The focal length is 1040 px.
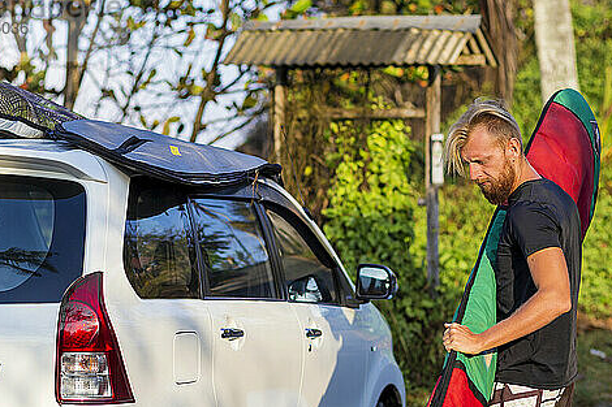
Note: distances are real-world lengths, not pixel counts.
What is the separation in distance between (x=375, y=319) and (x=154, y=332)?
262cm

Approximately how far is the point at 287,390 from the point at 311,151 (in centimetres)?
632

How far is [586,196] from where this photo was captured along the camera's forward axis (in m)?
4.02

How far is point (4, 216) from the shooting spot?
356 centimetres

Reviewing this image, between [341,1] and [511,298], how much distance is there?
9480 mm

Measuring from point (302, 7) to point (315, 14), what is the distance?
306 cm

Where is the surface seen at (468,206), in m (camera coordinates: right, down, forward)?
(2.64, 0.04, 16.93)

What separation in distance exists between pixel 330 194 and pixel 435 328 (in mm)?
1729

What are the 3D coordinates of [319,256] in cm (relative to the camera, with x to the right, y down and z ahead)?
(7, 28, 554)

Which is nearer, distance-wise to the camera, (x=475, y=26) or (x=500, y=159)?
(x=500, y=159)

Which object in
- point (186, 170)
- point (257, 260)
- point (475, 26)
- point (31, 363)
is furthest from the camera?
point (475, 26)

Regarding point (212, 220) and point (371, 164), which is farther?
point (371, 164)

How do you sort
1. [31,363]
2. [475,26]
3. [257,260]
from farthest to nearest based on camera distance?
[475,26], [257,260], [31,363]

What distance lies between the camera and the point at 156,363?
11.7ft

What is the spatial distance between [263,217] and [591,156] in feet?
5.32

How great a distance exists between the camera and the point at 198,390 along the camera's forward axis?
12.4ft

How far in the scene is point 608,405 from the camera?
9612 millimetres

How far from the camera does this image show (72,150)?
368 centimetres

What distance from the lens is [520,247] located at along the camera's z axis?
344cm

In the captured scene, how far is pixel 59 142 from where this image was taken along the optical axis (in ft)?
12.6

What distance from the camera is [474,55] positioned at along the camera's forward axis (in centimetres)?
1067

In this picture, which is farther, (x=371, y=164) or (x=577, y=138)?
(x=371, y=164)

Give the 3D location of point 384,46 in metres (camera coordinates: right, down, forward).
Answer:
(0.76, -1.51, 10.01)
